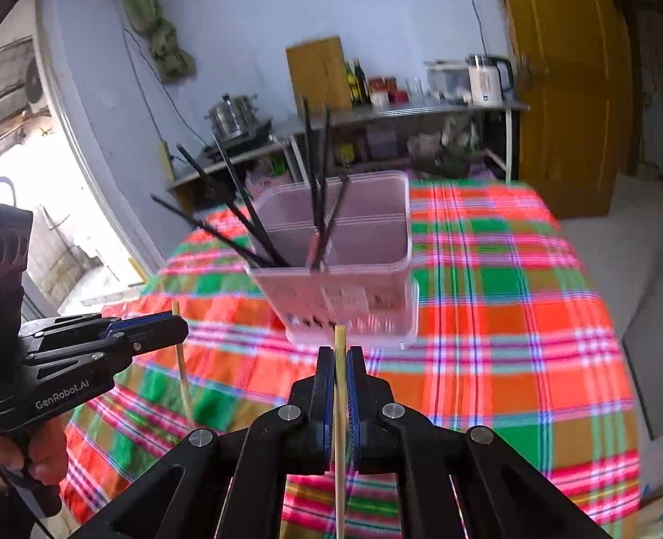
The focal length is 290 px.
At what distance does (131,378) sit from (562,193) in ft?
6.562

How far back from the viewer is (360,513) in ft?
0.535

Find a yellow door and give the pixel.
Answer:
[566, 89]

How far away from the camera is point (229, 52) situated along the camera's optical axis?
4.104 feet

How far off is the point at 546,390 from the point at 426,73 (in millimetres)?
1645

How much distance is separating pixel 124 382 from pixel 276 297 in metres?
0.307

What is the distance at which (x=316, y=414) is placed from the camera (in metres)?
0.078

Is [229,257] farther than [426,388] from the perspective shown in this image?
Yes

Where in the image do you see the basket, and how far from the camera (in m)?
(339, 298), 0.248 m

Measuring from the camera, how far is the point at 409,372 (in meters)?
0.252

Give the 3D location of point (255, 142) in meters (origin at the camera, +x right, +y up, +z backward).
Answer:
(-0.367, 0.617, -1.254)

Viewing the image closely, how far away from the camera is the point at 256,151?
3.917 ft

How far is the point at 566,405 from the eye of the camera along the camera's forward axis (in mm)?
165

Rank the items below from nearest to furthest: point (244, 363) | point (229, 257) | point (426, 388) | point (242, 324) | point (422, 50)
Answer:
point (426, 388) < point (244, 363) < point (242, 324) < point (229, 257) < point (422, 50)

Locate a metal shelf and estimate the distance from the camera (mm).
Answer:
[385,113], 1094 mm

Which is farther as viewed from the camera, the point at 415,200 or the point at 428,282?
the point at 415,200

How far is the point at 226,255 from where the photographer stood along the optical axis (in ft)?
1.594

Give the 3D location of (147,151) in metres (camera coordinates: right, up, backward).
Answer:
(-0.960, 0.625, -1.167)

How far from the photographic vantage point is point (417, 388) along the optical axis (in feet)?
0.777

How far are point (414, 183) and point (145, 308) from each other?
1.886 feet

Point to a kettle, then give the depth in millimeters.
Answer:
(485, 83), 894 millimeters
